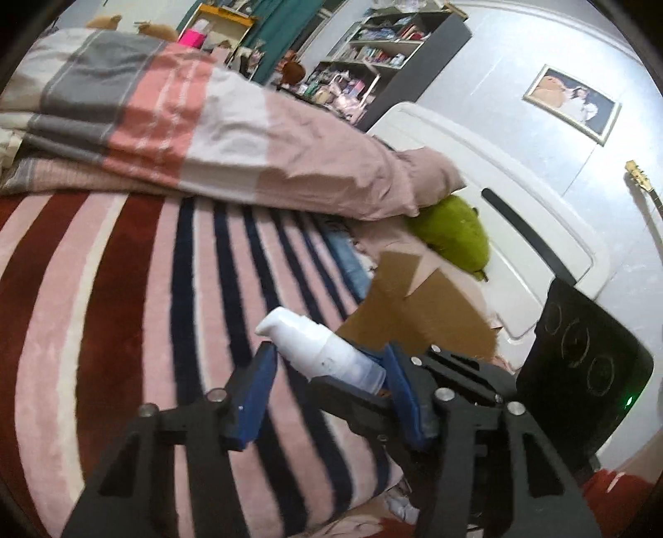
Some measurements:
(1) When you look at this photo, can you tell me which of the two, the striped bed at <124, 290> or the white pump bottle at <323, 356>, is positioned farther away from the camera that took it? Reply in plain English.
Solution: Measured from the camera, the farther of the striped bed at <124, 290> and the white pump bottle at <323, 356> is the striped bed.
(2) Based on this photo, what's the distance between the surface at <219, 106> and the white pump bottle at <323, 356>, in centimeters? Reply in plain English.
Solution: The segment joining the surface at <219, 106> and the white pump bottle at <323, 356> has a length of 50.7 centimeters.
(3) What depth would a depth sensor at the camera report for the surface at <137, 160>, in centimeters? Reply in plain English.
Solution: The distance from the camera to the surface at <137, 160> comes out to 30.2 centimeters.
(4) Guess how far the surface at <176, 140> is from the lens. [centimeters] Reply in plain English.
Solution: The z-distance from the camera to the surface at <176, 140> is 34.2 centimeters.
